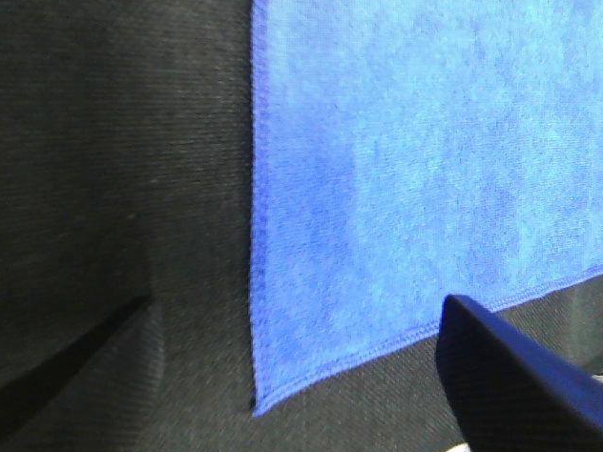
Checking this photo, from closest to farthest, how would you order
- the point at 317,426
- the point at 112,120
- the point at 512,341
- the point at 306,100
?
1. the point at 512,341
2. the point at 112,120
3. the point at 306,100
4. the point at 317,426

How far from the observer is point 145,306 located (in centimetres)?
10.9

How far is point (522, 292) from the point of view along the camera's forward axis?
9.29 inches

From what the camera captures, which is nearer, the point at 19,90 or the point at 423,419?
the point at 19,90

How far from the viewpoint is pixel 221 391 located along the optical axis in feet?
0.489

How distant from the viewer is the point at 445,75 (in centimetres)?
17.8

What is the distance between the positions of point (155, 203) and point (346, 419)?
11.3 cm

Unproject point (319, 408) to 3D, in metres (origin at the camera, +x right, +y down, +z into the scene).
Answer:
(0.006, 0.066, 0.174)

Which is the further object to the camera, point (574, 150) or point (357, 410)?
point (574, 150)

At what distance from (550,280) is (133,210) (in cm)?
21.8

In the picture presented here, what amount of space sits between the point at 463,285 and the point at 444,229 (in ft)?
0.103

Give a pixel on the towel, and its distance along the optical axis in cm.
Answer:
(426, 141), 17.9 cm

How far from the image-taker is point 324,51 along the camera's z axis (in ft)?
0.479

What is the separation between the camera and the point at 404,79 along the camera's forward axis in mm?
166

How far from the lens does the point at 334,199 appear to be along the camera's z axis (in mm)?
159

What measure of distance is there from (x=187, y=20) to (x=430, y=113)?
0.097 m

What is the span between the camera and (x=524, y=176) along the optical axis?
219mm

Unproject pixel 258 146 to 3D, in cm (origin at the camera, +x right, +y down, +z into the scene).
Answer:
(-1.3, -2.4, 13.9)
